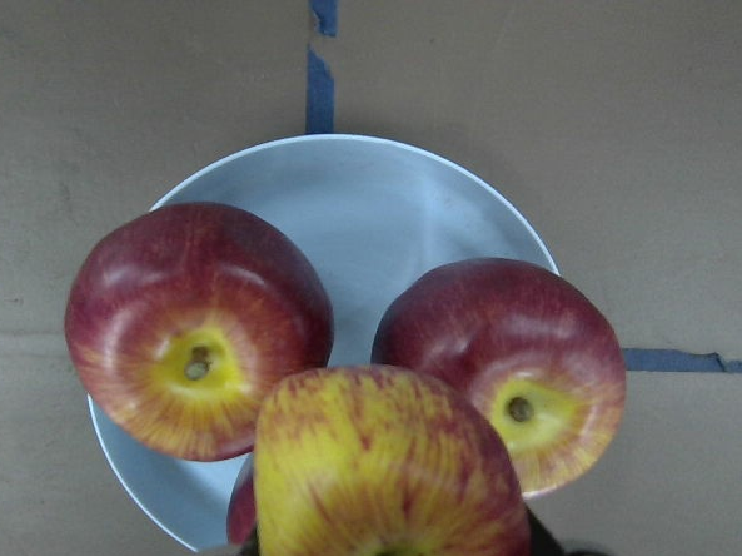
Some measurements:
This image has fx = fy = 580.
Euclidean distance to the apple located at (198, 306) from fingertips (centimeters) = 7.7
